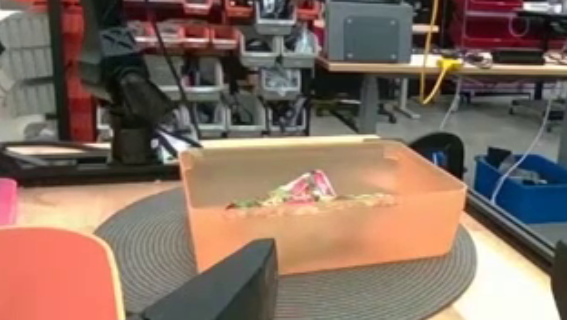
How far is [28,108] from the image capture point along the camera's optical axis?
2.772 meters

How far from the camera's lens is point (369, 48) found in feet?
7.821

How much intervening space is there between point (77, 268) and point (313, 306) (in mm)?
199

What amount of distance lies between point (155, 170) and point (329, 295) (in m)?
0.344

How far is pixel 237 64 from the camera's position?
248.3 centimetres

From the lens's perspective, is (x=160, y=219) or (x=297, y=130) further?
(x=297, y=130)

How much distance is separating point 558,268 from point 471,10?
471.8 cm

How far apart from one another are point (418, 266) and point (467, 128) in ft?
12.220

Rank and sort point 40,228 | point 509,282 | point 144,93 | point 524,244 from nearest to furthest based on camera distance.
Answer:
point 40,228 < point 509,282 < point 524,244 < point 144,93

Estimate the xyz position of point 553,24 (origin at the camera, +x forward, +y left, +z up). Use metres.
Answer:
(3.455, -1.685, 0.847)

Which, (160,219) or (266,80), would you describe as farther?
(266,80)

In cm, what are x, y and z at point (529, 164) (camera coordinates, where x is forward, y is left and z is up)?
(300.0, -132.6, -2.4)

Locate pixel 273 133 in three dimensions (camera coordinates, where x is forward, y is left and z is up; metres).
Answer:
(2.543, 0.033, 0.113)

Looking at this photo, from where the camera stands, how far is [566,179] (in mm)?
2832

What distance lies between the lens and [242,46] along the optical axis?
2.377 m

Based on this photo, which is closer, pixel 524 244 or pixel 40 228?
pixel 40 228

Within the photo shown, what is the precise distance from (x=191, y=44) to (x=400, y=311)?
202.0cm

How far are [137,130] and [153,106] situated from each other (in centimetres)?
3.7

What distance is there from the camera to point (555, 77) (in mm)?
2582

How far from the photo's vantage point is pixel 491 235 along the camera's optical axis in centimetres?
59.5

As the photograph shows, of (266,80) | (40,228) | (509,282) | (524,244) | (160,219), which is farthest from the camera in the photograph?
(266,80)

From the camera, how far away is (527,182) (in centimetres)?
286.6

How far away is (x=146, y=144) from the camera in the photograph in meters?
0.741
